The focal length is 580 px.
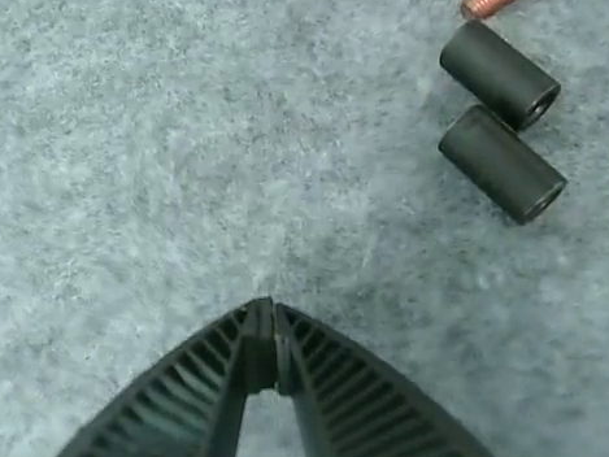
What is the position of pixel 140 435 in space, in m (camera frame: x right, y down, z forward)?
(-0.024, 0.031, 0.089)

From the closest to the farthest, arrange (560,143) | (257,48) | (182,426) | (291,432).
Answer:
(182,426), (291,432), (560,143), (257,48)

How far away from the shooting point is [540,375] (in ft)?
0.518

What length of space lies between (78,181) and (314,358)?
4.78 inches

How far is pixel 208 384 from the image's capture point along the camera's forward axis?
0.102m

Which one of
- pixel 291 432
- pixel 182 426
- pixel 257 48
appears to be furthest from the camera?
pixel 257 48

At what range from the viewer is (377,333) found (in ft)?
0.547

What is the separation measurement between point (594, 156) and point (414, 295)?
0.070 m

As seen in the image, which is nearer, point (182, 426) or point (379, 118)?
point (182, 426)

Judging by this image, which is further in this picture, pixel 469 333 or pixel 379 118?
pixel 379 118

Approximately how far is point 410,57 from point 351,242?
69 millimetres

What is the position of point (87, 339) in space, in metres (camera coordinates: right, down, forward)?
(-0.065, 0.033, 0.177)

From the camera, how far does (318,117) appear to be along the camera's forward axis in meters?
0.194

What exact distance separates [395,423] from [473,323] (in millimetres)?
81

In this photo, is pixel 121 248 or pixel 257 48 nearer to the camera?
pixel 121 248

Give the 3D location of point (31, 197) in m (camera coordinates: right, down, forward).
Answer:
(-0.091, -0.010, 0.196)

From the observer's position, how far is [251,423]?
162mm

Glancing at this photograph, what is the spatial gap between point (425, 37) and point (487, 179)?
0.063m

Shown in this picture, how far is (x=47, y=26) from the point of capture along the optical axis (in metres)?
0.223

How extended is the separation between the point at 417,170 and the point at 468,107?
0.028m

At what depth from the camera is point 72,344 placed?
0.579 ft

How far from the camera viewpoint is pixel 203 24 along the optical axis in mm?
215

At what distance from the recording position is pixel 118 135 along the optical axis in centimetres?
20.1
